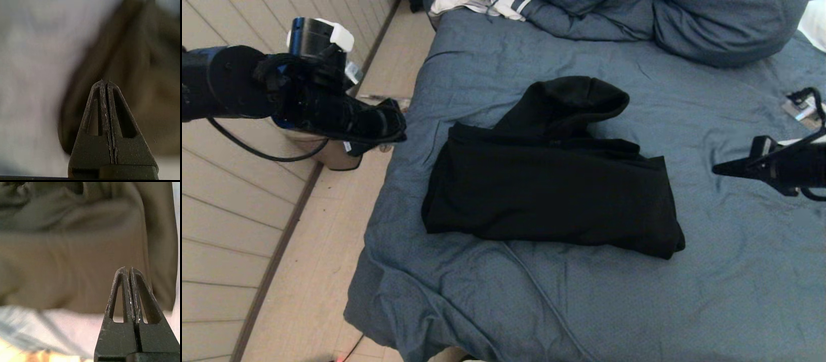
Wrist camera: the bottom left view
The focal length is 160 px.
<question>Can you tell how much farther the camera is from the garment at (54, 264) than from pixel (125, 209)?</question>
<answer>about 0.071 meters</answer>
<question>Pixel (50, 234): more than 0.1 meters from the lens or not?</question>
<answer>yes</answer>
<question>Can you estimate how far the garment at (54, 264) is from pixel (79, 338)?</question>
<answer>about 0.202 meters</answer>
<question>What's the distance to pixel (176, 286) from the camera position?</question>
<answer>about 0.247 meters</answer>
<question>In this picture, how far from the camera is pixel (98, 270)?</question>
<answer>about 0.253 meters</answer>
